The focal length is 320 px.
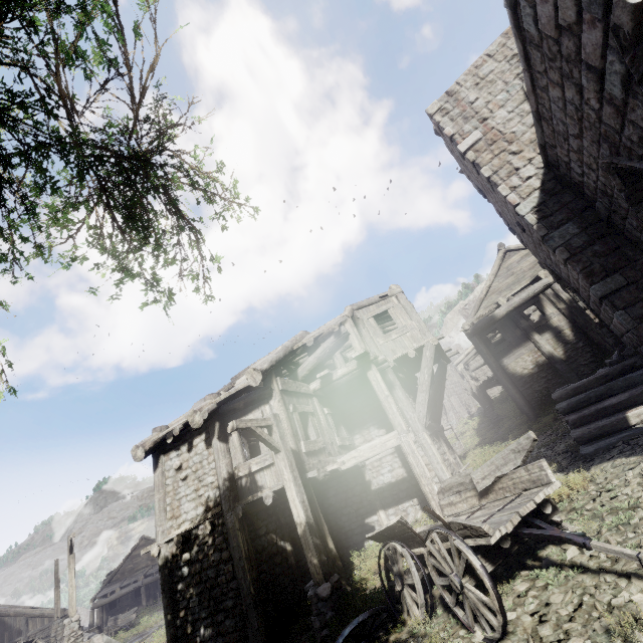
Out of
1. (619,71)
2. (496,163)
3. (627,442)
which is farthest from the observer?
(496,163)

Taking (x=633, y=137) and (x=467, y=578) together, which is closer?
(x=467, y=578)

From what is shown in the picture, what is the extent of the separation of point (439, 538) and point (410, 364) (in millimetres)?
10593

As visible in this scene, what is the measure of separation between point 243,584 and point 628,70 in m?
11.8

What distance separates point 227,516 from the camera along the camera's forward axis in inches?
346

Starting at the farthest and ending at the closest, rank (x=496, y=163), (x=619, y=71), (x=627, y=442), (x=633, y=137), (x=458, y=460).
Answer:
(x=458, y=460)
(x=496, y=163)
(x=627, y=442)
(x=633, y=137)
(x=619, y=71)

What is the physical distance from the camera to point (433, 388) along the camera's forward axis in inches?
552

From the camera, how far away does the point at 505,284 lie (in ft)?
63.4

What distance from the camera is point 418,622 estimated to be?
15.5 feet

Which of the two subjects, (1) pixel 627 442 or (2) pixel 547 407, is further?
(2) pixel 547 407

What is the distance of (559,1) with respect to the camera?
3.96 meters

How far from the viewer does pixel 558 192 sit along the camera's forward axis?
8477 mm

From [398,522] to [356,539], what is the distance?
8.05m

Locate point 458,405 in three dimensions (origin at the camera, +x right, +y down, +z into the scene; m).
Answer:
(16.00, 9.79, 37.50)

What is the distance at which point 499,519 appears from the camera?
4336 mm

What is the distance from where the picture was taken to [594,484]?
236 inches

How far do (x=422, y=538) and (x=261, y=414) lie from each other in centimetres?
564

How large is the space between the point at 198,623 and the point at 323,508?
5.27 meters

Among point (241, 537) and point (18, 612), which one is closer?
point (241, 537)

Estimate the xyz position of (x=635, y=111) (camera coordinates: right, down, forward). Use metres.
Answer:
(4.14, -2.78, 4.24)

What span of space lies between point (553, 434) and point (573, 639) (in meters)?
10.2

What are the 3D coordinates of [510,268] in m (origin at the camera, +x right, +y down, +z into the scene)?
(11.38, -3.17, 19.31)

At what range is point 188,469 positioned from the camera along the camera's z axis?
10117 millimetres
